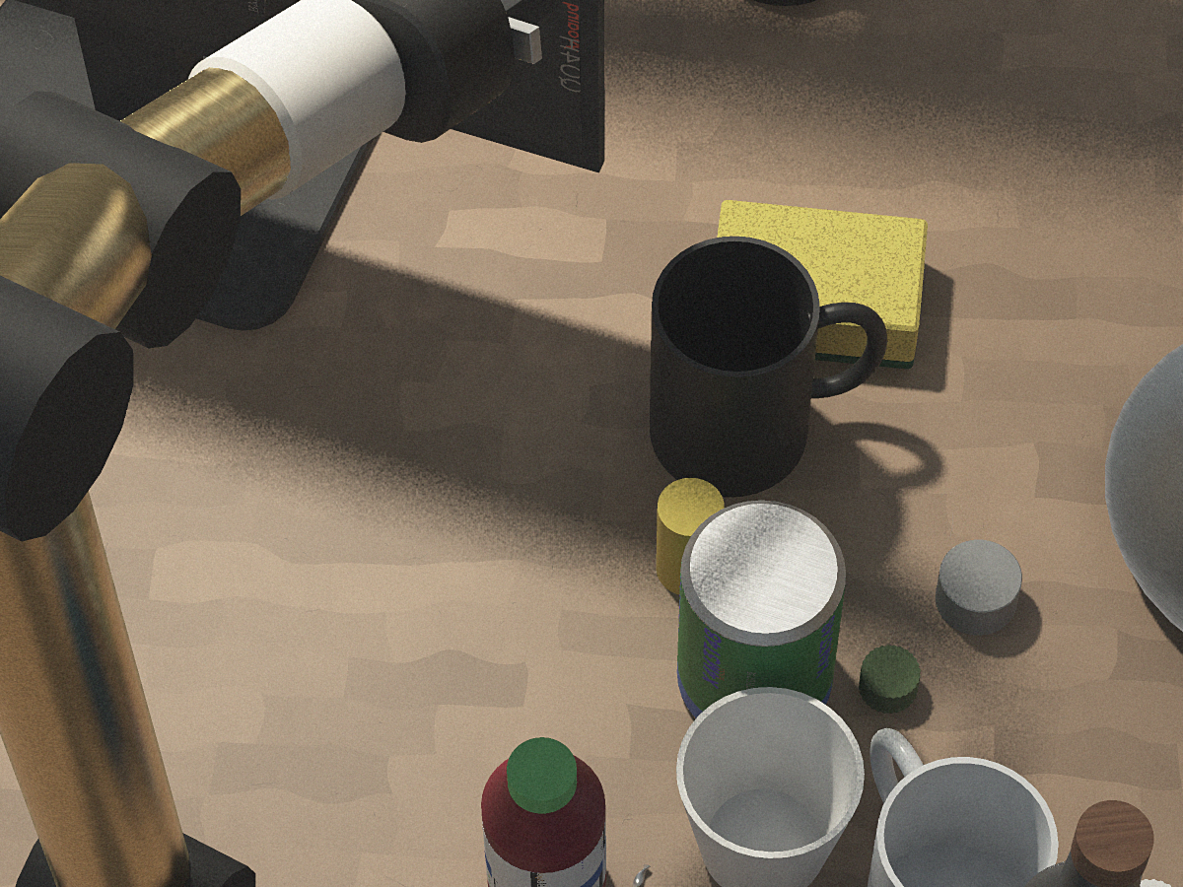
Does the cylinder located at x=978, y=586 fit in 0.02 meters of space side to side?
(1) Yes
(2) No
(2) No
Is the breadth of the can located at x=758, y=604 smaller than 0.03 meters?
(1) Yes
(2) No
(2) No
